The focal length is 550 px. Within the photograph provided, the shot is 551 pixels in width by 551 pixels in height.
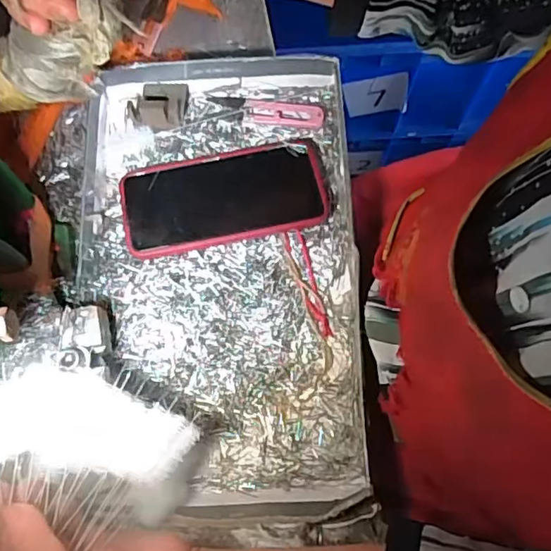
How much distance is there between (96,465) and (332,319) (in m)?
0.20

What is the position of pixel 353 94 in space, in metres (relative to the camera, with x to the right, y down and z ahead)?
(0.121, -0.282, 0.854)

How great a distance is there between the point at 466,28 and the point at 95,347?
0.32 metres

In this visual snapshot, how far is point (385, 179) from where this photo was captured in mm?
515

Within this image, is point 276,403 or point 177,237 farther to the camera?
point 177,237

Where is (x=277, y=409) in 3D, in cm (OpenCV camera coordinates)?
(0.1, 10.1, 41.3)

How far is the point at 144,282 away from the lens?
0.42 meters

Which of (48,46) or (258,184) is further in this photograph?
(258,184)

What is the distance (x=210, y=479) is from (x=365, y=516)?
114mm

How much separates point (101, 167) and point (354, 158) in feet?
2.26

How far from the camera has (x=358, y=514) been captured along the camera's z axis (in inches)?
15.27

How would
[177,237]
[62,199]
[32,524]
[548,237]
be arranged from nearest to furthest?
1. [548,237]
2. [32,524]
3. [62,199]
4. [177,237]

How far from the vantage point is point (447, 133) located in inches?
38.36

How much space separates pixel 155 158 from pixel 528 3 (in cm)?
30.0

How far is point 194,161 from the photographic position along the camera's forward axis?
459 mm

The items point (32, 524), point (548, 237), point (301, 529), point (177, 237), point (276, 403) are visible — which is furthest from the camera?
point (177, 237)

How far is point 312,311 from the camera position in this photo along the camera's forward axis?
17.03 inches

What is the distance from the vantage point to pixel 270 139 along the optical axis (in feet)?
1.57

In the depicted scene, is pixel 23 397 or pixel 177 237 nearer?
pixel 23 397

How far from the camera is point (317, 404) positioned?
416 millimetres

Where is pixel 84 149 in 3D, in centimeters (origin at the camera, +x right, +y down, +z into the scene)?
(-16.5, -10.8, 47.4)

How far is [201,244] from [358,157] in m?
0.70

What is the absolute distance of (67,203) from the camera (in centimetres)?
47.0
